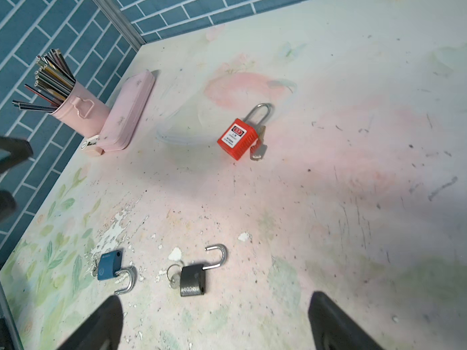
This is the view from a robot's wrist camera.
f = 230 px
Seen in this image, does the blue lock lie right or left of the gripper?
left
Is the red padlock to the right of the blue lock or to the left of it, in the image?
right
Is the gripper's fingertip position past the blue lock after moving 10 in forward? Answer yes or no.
yes
